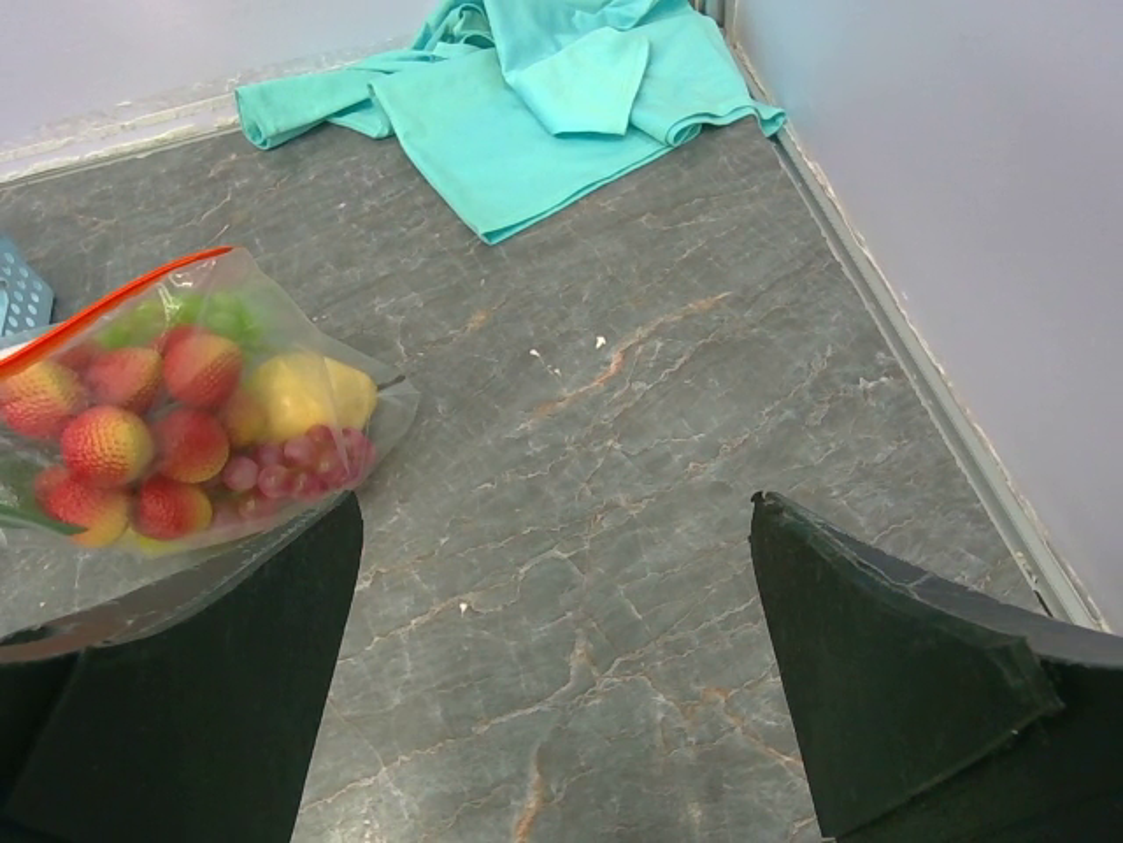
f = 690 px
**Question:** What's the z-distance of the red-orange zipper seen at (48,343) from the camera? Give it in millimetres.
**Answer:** 279

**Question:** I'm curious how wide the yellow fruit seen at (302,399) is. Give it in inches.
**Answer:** 1.7

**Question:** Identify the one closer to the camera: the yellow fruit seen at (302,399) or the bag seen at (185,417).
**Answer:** bag

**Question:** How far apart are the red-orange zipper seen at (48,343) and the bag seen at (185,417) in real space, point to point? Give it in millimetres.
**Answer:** 70

